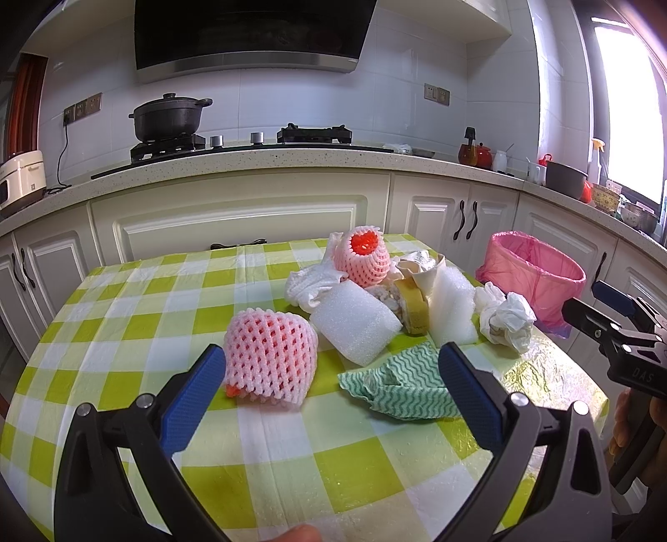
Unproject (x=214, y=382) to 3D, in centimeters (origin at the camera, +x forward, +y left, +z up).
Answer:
(9.7, 5.2, -4.7)

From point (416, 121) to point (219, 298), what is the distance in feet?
4.069

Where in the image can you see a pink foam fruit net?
(269,355)

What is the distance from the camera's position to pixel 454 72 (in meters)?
0.983

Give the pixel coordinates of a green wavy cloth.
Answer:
(400, 386)

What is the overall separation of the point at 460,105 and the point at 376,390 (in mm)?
1547

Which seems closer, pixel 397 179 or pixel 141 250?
pixel 141 250

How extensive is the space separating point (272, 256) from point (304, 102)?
2.673 ft

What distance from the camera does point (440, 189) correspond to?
0.650 meters

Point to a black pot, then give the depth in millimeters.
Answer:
(169, 117), 510 millimeters

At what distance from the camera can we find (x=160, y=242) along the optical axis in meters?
0.488

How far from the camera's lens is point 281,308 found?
344 millimetres

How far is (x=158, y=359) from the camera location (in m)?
0.238

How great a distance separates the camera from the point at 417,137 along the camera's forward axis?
113.1cm

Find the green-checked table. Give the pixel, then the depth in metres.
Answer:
[138,317], 0.298 metres

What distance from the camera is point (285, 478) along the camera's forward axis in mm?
149

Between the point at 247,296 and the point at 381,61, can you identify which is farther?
the point at 381,61

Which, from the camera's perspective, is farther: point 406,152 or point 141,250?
point 406,152

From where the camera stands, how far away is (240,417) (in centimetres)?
19.5

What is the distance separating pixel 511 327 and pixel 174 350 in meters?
0.396

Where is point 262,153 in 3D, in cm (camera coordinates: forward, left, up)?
(45.3, 13.8, 23.8)
